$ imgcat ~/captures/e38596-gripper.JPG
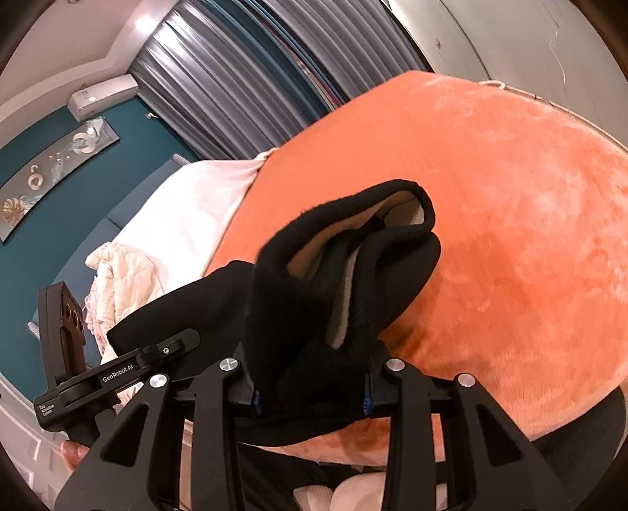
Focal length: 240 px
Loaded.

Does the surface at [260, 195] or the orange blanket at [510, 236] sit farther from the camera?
The surface at [260, 195].
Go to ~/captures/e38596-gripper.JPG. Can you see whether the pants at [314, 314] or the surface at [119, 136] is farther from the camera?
The surface at [119, 136].
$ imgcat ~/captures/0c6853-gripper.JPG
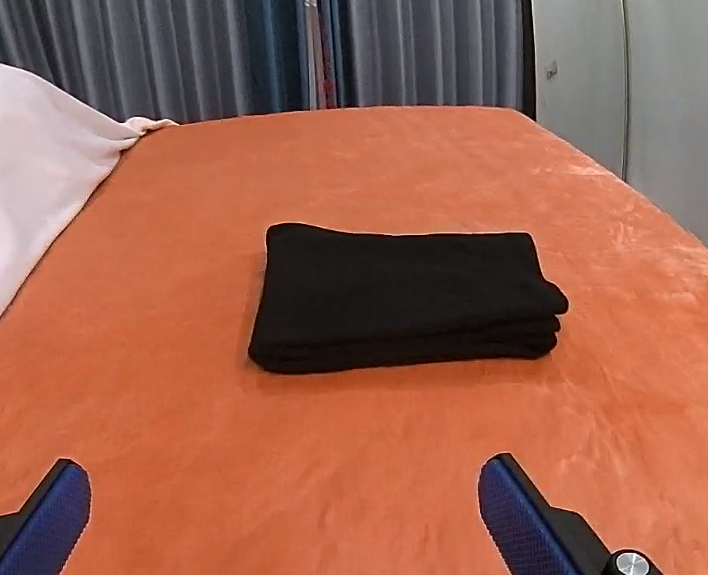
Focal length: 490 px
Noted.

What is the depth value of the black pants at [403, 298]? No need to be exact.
Around 48 cm.
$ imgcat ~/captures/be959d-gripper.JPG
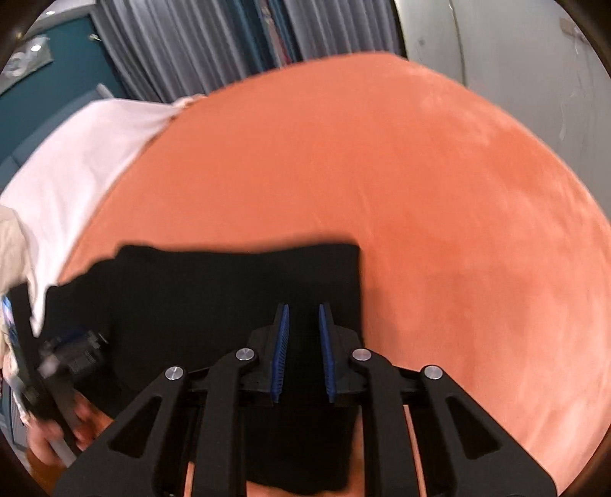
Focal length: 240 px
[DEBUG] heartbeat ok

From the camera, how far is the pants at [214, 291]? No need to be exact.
Around 24 cm.
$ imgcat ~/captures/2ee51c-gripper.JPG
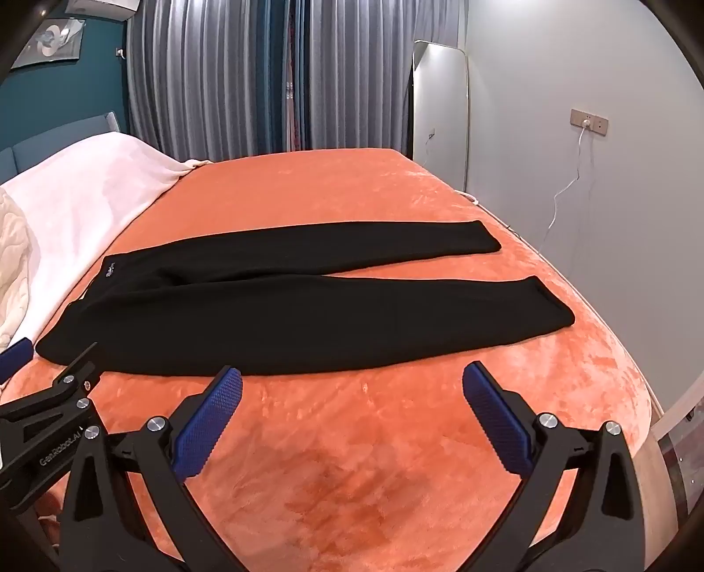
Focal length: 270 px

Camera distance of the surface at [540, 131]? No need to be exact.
Around 111 cm.
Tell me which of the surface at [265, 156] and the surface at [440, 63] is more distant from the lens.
The surface at [440, 63].
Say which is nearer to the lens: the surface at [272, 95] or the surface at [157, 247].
The surface at [157, 247].
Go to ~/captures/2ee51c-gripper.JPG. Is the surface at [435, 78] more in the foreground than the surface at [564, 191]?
No.
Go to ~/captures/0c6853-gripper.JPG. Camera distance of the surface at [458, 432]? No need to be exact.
Around 38 cm.
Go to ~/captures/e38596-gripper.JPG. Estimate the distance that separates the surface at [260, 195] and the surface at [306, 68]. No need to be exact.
Around 144 cm.
